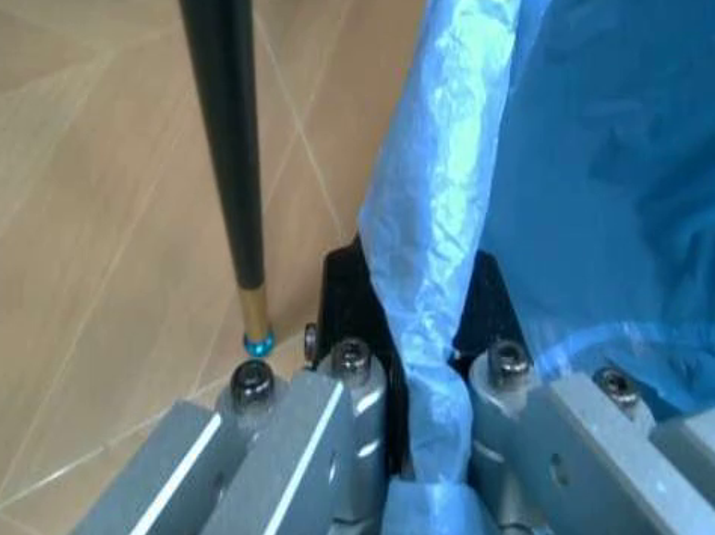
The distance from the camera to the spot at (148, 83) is 0.650 meters.
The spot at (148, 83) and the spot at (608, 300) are 0.616 meters apart.
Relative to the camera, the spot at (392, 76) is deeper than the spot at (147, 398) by 0.152 meters.
